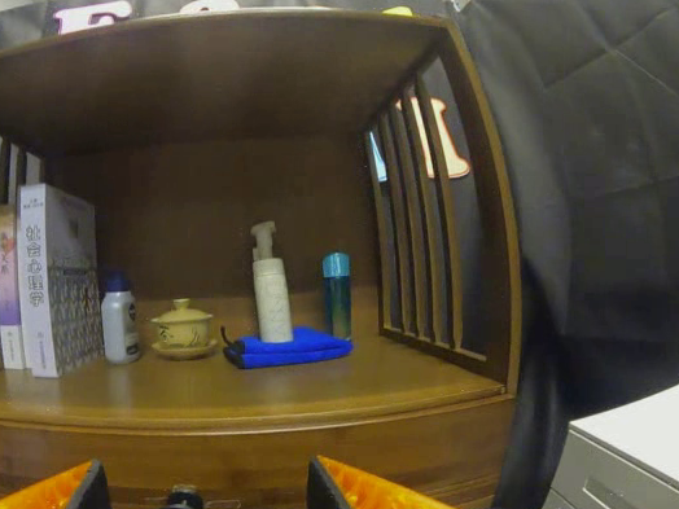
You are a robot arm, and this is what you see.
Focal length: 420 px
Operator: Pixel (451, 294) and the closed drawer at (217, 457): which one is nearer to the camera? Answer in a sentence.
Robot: It's the closed drawer at (217, 457).
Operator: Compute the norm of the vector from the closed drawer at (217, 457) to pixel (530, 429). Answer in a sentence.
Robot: I get 111.1 cm.
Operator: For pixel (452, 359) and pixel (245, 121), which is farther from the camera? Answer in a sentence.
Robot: Pixel (245, 121) is further.
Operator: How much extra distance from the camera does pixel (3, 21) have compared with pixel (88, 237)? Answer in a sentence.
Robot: That's about 44.3 cm.
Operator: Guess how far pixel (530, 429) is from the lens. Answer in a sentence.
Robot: It's 105.2 cm away.
